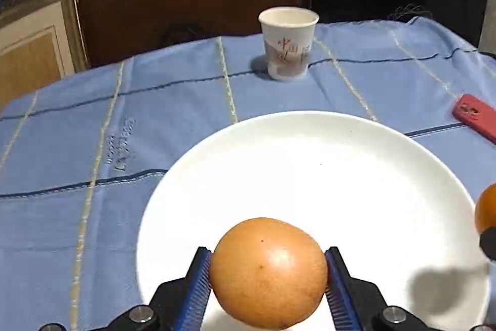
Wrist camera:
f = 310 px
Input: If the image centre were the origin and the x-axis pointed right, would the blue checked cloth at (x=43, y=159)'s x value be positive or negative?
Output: Negative
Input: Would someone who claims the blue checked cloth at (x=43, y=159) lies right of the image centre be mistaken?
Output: Yes
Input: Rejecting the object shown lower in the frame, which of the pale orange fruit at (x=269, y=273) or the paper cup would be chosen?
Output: The paper cup
